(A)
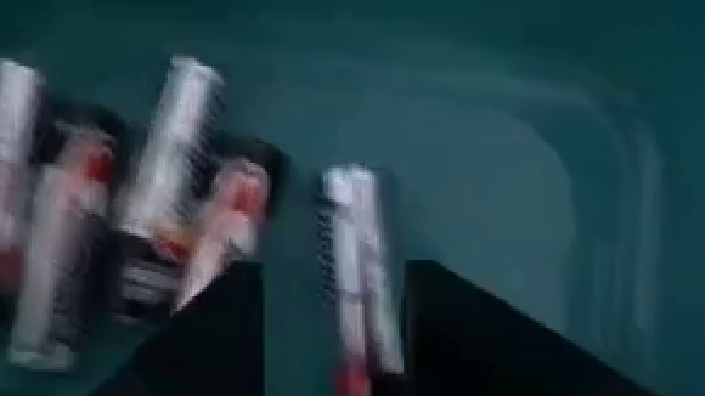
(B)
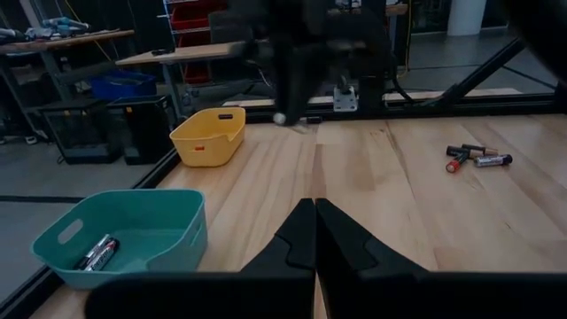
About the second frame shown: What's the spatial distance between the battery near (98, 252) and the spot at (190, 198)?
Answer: Around 11.5 cm.
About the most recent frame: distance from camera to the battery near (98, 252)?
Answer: That's 31.4 cm.
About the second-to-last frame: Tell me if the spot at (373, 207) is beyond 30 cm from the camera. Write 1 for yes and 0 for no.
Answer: 0
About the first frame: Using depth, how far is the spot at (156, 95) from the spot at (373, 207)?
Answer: Around 4.5 cm.
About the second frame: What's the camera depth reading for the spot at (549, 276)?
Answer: I'd say 3.5 cm.
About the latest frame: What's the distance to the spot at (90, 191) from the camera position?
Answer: Depth: 211.0 cm.
